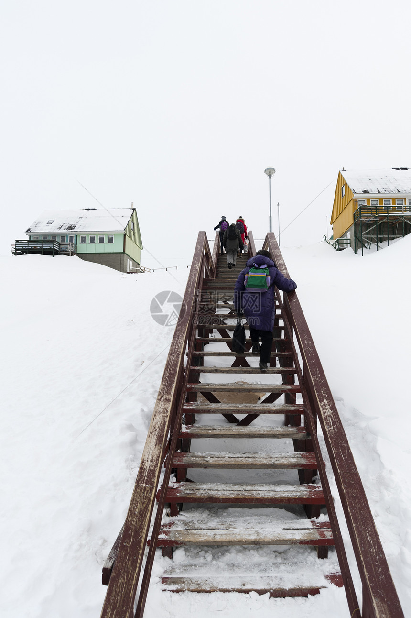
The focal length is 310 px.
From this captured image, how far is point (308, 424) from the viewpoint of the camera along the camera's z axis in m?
2.87

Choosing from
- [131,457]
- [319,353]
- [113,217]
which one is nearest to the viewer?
[131,457]

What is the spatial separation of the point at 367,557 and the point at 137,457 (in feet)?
8.25

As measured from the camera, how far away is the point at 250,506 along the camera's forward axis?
2.96 m

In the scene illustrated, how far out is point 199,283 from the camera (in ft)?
18.9

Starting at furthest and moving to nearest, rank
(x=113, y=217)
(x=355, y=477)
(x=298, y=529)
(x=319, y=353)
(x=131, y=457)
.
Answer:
1. (x=113, y=217)
2. (x=319, y=353)
3. (x=131, y=457)
4. (x=298, y=529)
5. (x=355, y=477)

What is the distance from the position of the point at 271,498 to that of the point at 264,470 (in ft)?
3.59

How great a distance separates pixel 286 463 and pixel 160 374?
9.93 ft

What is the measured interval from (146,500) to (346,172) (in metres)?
28.3

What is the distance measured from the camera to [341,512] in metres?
2.71

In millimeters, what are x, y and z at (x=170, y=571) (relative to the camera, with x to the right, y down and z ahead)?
(-260, 1968, 2289)

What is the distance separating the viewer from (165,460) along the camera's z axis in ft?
8.90

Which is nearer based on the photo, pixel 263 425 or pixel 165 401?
pixel 165 401

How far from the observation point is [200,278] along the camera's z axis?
5949mm

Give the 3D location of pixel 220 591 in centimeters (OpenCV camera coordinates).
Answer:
(10, 199, 215)

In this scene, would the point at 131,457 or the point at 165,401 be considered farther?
the point at 131,457

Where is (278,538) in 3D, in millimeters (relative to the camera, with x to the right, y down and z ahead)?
(544, 1701, 2264)

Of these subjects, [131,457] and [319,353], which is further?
[319,353]

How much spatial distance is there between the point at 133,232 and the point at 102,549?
105 feet

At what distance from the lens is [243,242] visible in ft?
33.3

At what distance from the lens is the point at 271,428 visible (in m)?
2.94

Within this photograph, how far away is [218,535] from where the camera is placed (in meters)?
2.33

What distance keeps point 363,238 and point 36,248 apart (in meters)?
26.0
